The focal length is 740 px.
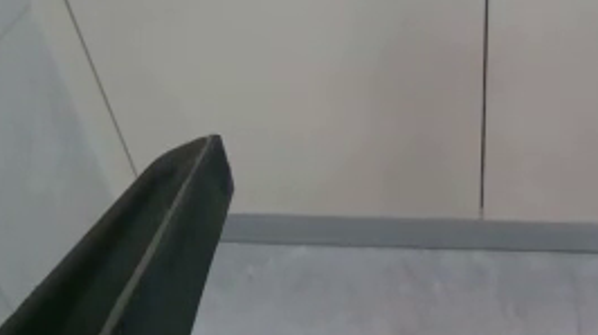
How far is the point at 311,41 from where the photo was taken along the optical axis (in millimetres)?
753

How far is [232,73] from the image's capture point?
79.9 centimetres

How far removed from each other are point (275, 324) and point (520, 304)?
1.054ft

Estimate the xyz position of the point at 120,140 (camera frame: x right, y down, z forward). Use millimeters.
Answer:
(-198, -30, 897)

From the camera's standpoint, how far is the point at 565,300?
0.919 meters

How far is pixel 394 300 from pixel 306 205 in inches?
7.07

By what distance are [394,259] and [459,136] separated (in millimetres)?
270

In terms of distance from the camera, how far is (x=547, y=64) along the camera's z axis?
0.715 metres

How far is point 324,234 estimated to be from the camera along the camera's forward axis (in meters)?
1.049

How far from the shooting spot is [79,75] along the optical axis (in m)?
0.837

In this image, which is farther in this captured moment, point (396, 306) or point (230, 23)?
point (396, 306)

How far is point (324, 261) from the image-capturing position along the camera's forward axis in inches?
40.67

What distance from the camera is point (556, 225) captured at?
94.1 cm

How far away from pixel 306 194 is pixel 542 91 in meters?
0.317

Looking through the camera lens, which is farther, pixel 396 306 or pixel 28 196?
pixel 396 306

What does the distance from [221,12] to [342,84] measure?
140 mm

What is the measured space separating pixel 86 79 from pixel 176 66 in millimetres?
102

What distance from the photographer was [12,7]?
75.5 cm

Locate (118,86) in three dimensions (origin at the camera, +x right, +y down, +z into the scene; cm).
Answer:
(-18.8, -8.6, 84.0)

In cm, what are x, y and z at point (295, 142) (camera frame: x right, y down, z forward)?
(-0.1, -2.8, 85.3)
